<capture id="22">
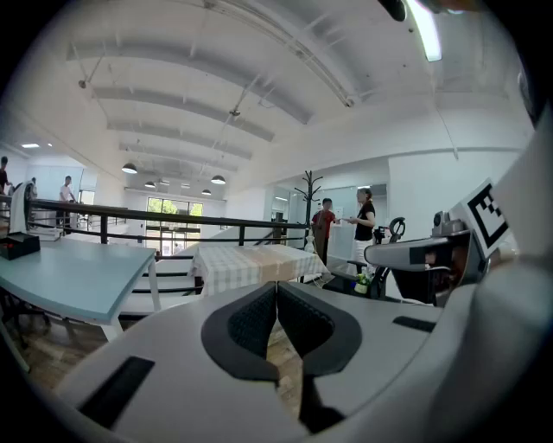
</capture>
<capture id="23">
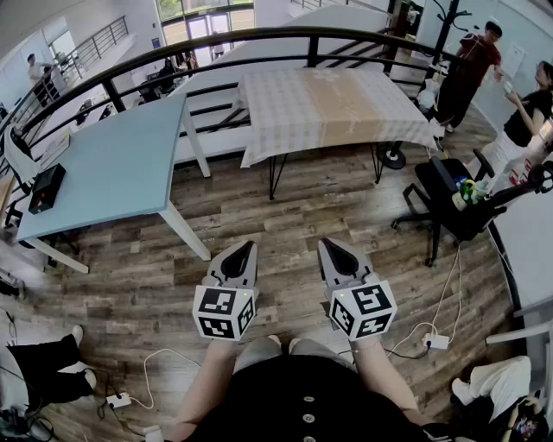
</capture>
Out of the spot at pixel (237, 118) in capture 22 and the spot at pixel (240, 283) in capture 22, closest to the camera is the spot at pixel (240, 283) in capture 22.
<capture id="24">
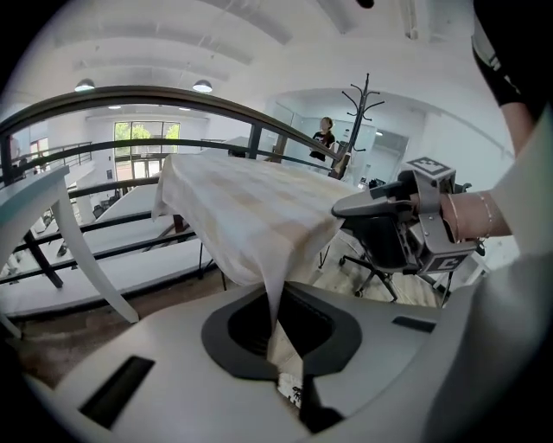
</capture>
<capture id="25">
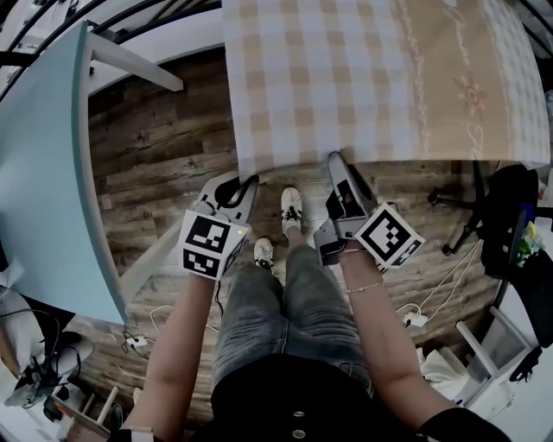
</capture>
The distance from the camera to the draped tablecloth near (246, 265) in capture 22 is 2.5 ft.
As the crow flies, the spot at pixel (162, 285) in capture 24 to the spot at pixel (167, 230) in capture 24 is 5.1 ft.
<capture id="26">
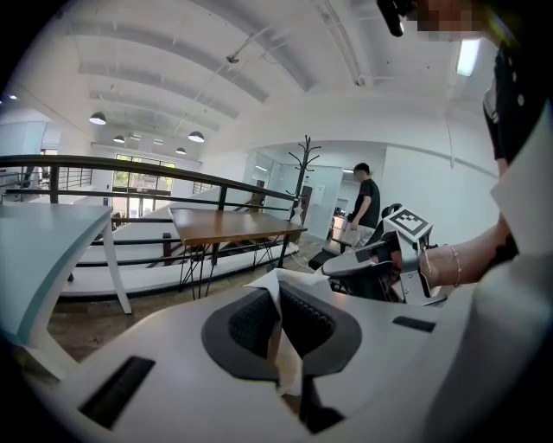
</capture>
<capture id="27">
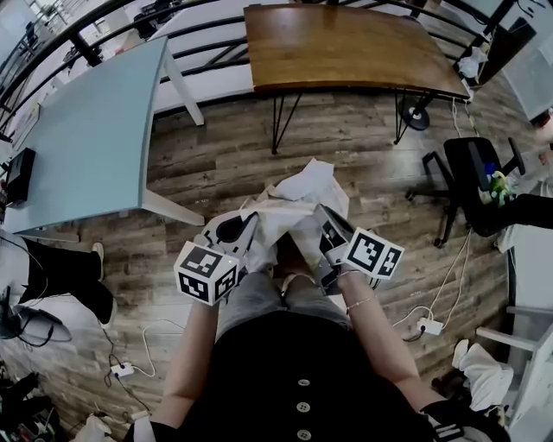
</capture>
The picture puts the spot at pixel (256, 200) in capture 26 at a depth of 10.8 ft.
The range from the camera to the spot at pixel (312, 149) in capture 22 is 8.9 ft.
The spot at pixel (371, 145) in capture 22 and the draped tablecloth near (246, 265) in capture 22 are 8.1 ft apart.
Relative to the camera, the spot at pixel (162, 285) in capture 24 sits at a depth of 1.9 ft.
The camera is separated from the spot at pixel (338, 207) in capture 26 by 19.5 ft.
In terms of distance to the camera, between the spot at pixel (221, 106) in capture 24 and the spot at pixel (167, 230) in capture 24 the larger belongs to the spot at pixel (167, 230) in capture 24.
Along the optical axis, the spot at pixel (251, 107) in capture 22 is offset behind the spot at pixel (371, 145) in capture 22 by 3.1 ft.
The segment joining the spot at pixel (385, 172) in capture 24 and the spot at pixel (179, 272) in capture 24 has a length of 21.9 ft.
